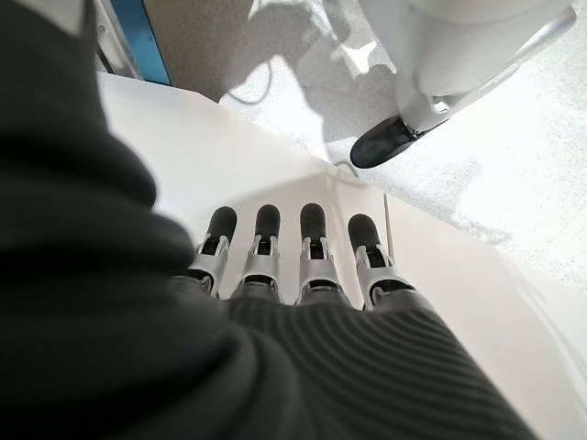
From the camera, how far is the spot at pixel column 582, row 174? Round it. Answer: 44 cm
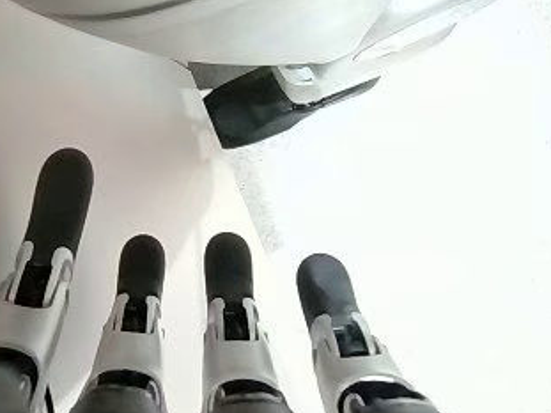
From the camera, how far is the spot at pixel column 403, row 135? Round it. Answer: 58 cm
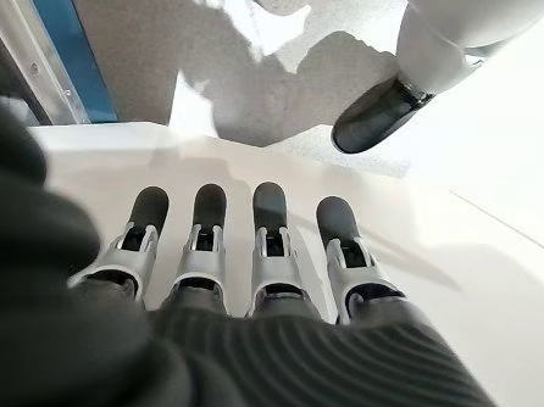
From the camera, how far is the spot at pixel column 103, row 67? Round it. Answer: 56 cm
